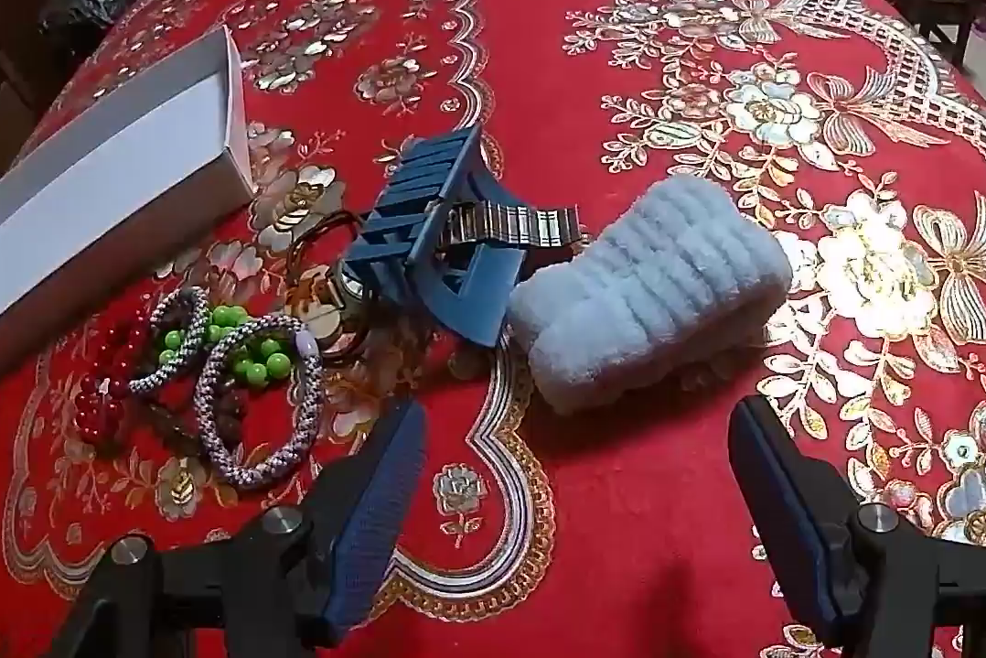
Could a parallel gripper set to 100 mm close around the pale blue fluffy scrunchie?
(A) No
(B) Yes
B

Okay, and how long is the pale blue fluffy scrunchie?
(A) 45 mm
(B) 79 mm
B

